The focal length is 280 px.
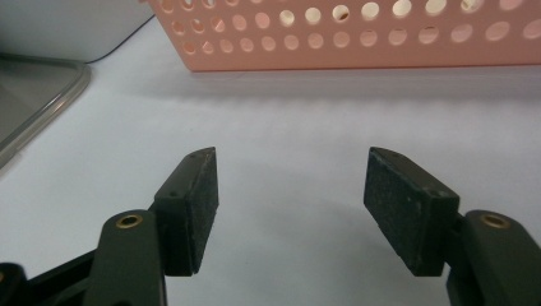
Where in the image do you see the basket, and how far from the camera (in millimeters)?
(357, 32), 153 millimeters

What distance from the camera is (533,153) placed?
11.6 centimetres

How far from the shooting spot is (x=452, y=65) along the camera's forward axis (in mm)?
154

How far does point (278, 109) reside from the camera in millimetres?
168

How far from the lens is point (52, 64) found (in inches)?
10.68

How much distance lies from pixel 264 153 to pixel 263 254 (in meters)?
0.05

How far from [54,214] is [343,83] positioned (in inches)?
7.32

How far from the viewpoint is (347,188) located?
0.413 feet

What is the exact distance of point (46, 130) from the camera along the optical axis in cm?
21.2

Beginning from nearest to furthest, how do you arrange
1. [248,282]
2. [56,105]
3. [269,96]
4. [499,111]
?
[248,282] < [499,111] < [269,96] < [56,105]

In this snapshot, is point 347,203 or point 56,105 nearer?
point 347,203

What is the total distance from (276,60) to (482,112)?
0.12 m

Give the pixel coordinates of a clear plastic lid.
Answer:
(38,101)

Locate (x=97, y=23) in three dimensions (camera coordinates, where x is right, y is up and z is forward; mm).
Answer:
(-156, 117, 249)

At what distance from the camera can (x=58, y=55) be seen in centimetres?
26.5

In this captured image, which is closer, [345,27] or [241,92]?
[345,27]

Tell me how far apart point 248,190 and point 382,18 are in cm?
11.2

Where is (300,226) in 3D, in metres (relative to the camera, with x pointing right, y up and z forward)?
(0.013, -0.032, 0.120)

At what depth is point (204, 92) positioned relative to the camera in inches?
7.73
